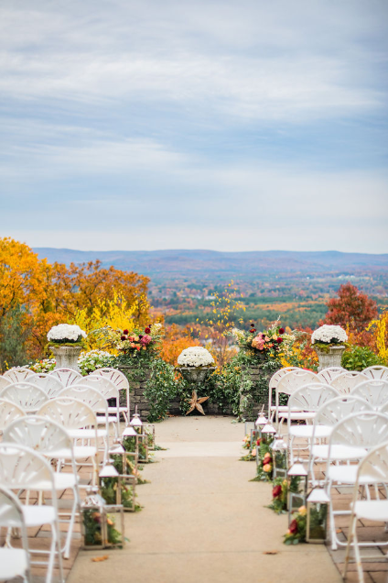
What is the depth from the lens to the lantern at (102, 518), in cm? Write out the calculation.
Opposite edges: (95, 488), (95, 549)
Actual size parallel to the image plane: about 37.4 cm
Size in pixels = 549 - 488 = 61 px
Focal length: about 600 px
Distance from the camera = focal length * actual size / size in pixels = 600 * 37.4 / 61 = 367.9 cm
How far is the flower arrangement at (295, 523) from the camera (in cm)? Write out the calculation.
Opposite edges: (300, 506), (298, 543)
Actual size parallel to the image plane: about 23.6 cm
Size in pixels = sqrt((300 - 298)^2 + (543 - 506)^2) = 37 px
Distance from the camera = focal length * actual size / size in pixels = 600 * 23.6 / 37 = 382.7 cm
